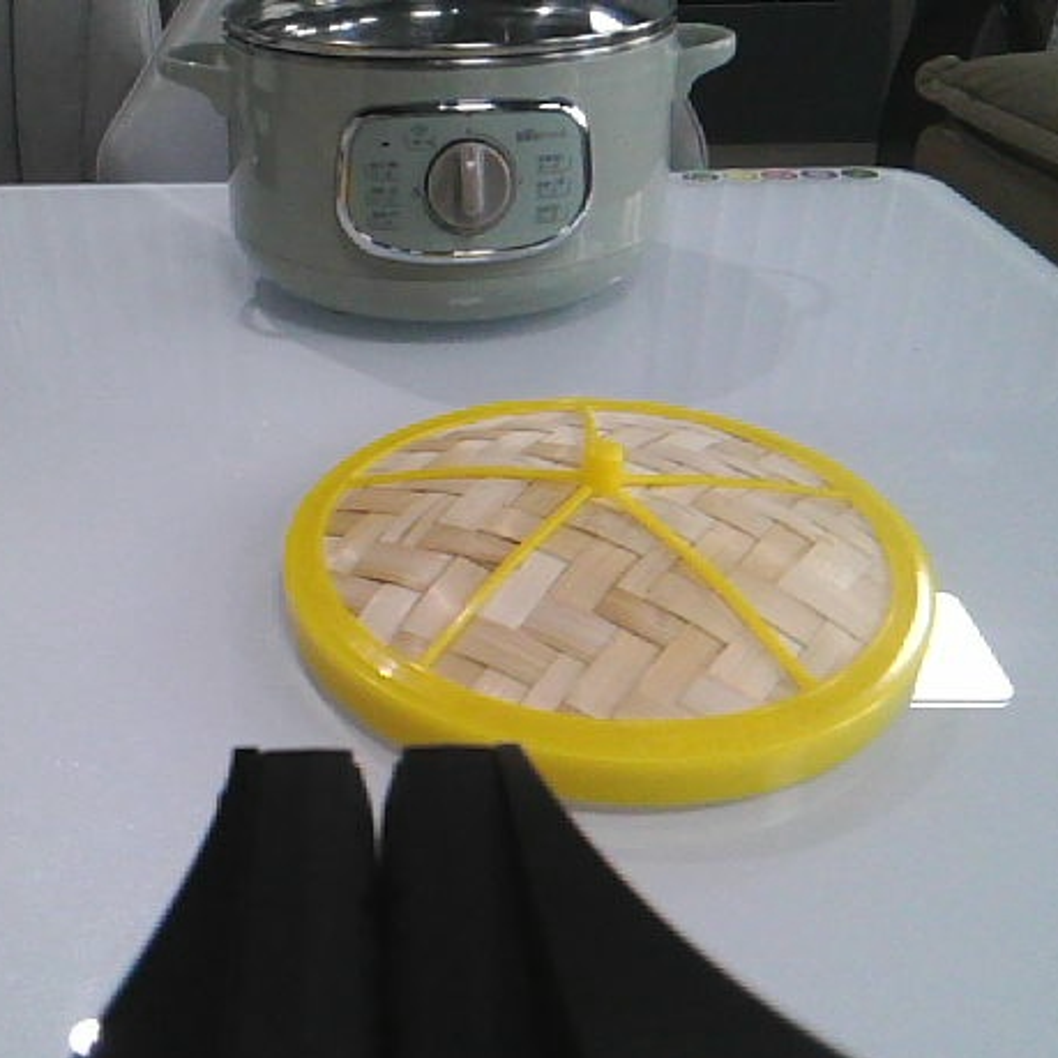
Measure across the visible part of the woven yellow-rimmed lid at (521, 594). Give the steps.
Real span ≈ 20.4 cm
Endpoints: (287, 576), (928, 627)
Span in the image = sqrt((928 - 287)^2 + (627 - 576)^2) = 643 px
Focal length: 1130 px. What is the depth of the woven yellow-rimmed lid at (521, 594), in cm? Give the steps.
Depth = focal length * real span / span in the image = 1130 * 20.4 / 643 = 35.9 cm
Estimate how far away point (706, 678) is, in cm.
32.8
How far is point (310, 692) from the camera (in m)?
0.363
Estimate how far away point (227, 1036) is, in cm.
7.2
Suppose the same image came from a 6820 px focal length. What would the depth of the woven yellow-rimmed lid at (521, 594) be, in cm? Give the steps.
Depth = focal length * real span / span in the image = 6820 * 20.4 / 643 = 216.4 cm
